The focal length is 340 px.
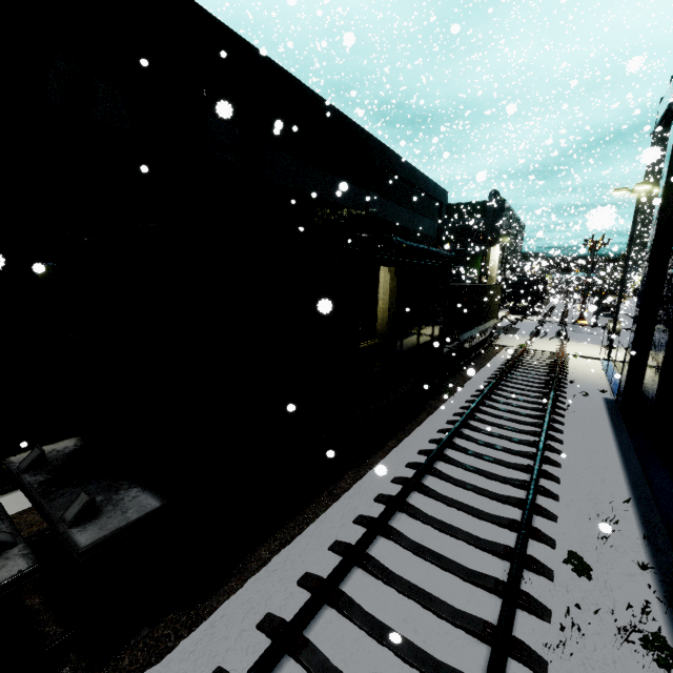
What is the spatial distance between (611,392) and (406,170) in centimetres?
1507

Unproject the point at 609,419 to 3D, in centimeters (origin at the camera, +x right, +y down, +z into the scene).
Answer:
(940, 284, 1159)

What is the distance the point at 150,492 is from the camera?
443cm

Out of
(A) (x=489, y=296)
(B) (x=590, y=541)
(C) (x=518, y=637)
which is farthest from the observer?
(A) (x=489, y=296)

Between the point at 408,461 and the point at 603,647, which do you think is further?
the point at 408,461

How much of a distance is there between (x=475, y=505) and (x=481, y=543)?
1120mm

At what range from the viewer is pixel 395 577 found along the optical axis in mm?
4941

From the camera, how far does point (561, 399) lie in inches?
512

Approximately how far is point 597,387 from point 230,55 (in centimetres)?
1872

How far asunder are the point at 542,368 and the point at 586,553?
13.6 metres

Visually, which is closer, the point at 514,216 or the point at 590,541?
the point at 590,541

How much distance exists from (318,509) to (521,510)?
397 centimetres

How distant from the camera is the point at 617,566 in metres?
5.52

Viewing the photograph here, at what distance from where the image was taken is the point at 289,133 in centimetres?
1191

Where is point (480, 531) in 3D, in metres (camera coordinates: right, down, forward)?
(2.56, 3.48, 6.00)

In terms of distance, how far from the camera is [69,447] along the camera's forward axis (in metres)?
5.45

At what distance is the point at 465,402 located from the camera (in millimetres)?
12266

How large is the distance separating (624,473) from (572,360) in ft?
45.8

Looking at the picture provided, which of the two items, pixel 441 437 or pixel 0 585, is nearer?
pixel 0 585

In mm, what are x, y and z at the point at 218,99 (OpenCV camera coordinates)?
(-3263, -6540, 9281)

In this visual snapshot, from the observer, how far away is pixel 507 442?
9391 millimetres

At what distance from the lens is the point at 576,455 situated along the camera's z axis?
890 cm

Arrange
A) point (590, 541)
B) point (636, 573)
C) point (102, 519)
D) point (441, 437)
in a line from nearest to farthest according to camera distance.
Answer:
point (102, 519)
point (636, 573)
point (590, 541)
point (441, 437)
